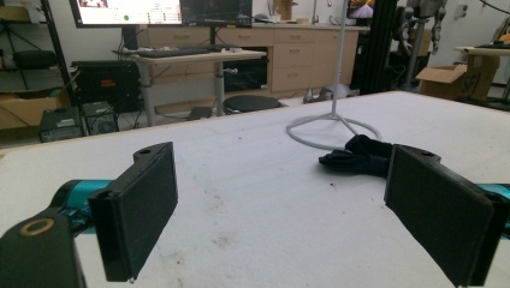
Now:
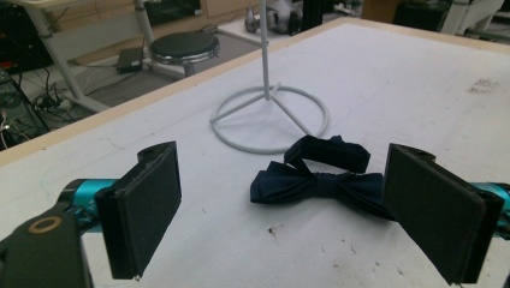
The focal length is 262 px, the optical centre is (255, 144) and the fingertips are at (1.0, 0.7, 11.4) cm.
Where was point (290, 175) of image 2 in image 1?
[349, 154]
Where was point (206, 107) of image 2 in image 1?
[282, 122]
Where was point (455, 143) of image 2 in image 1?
[494, 165]
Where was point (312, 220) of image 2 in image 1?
[364, 184]
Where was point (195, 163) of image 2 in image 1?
[274, 147]
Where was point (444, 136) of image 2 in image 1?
[484, 161]
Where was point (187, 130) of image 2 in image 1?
[267, 130]
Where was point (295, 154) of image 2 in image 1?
[354, 142]
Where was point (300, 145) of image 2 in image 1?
[358, 139]
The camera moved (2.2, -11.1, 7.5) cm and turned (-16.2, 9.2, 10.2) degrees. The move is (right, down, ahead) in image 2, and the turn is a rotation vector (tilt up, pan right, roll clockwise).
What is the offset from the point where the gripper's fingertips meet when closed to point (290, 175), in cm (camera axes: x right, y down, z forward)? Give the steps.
In image 1: (349, 154)
Lens distortion: small
Corrected for the turn = (349, 154) rotated by (16.2, -9.2, -10.2) degrees = (300, 67)
Shift in y = 67 - 175 = -108 px
Pixels from centre = 67 - 144 = -77 px
Depth = (focal length · move down - pixels from centre · move ahead) / shift = (262 · (-11.1) - (-77) · 7.5) / (-108) = (-2908.2 - (-577.5)) / (-108) = -2330.7 / (-108) = 21.6 cm
Right of the camera = (x - centre x) · depth / focal length = (290 - 255) · 21.6 / 262 = 2.9 cm
Down from the camera = (y - centre y) · depth / focal length = (175 - 144) · 21.6 / 262 = 2.6 cm
From the fingertips = (right, down, depth) - fingertips = (2.9, 2.6, 21.6) - (1.0, 0.7, 11.4) = (1.9, 1.9, 10.2) cm
Would the fingertips close on that exact spot? no
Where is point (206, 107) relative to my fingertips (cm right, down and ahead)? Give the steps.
In image 1: (282, 122)
Lens distortion: small
Corrected for the turn = (282, 122) rotated by (16.2, -9.2, -10.2) degrees = (229, 43)
Shift in y = 43 - 107 = -64 px
Pixels from centre = 43 - 144 = -101 px
Depth = (focal length · move down - pixels from centre · move ahead) / shift = (262 · (-11.1) - (-101) · 7.5) / (-64) = (-2908.2 - (-757.5)) / (-64) = -2150.7 / (-64) = 33.6 cm
Right of the camera = (x - centre x) · depth / focal length = (206 - 255) · 33.6 / 262 = -6.3 cm
Down from the camera = (y - centre y) · depth / focal length = (107 - 144) · 33.6 / 262 = -4.7 cm
From the fingertips = (right, down, depth) - fingertips = (-6.3, -4.7, 33.6) - (1.0, 0.7, 11.4) = (-7.3, -5.4, 22.2) cm
Would the fingertips close on that exact spot? no
